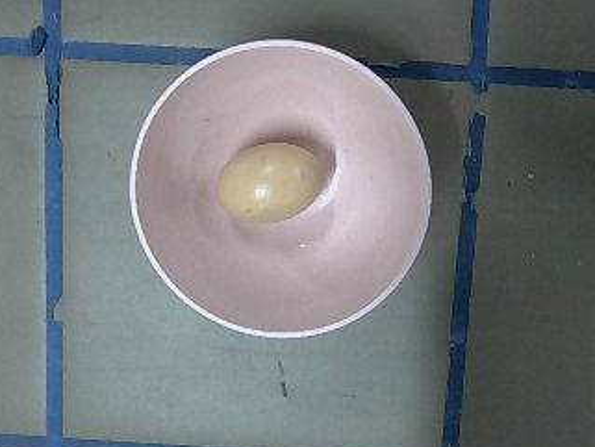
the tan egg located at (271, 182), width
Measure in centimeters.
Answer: about 5.7 centimeters
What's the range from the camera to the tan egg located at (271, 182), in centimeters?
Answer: about 45.4 centimeters
